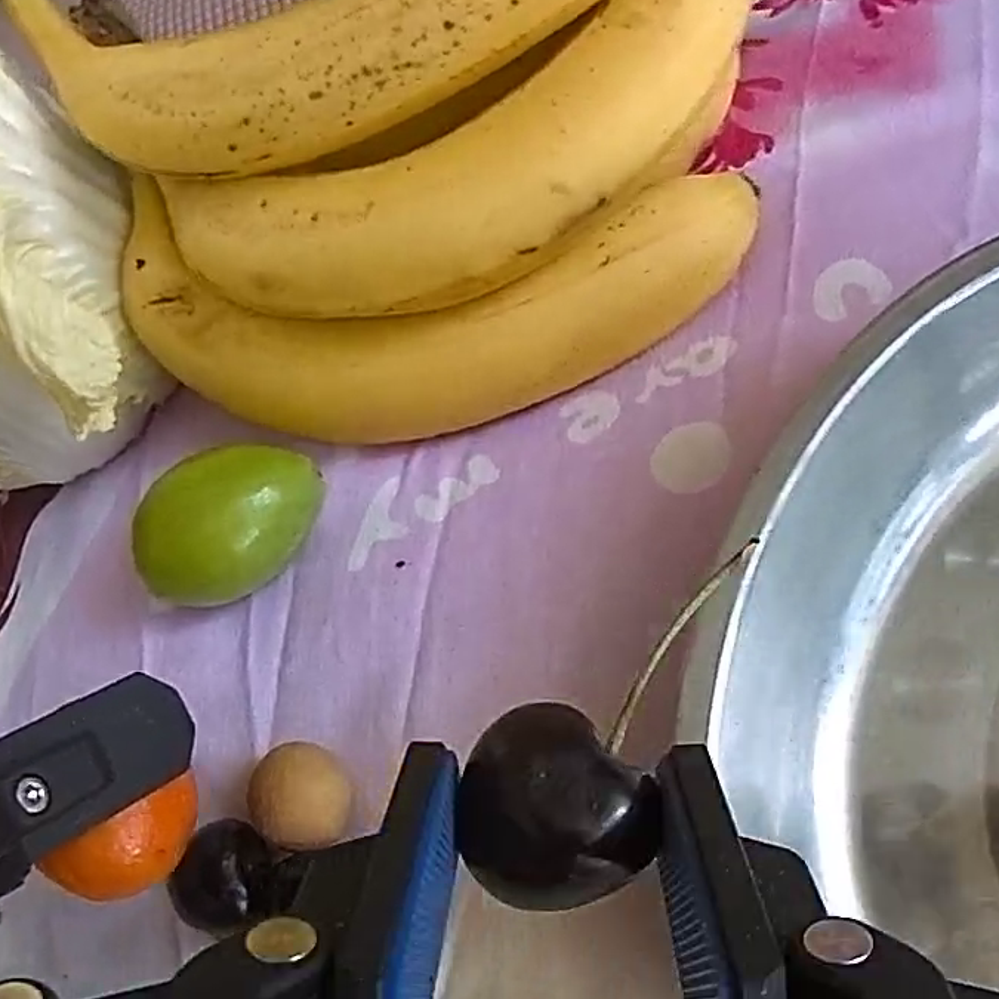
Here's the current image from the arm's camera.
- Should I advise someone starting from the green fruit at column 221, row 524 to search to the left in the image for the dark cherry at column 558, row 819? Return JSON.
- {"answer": "no"}
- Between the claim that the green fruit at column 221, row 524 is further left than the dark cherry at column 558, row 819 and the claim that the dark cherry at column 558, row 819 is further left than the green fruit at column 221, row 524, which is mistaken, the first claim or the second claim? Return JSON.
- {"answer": "the second claim"}
